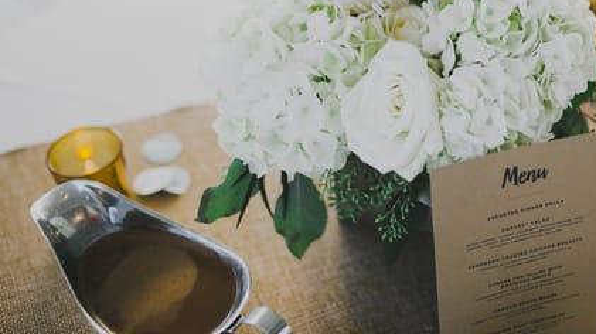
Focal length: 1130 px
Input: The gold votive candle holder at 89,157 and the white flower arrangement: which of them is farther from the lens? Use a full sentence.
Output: Depth comparison of the gold votive candle holder at 89,157 and the white flower arrangement: the farther is the gold votive candle holder.
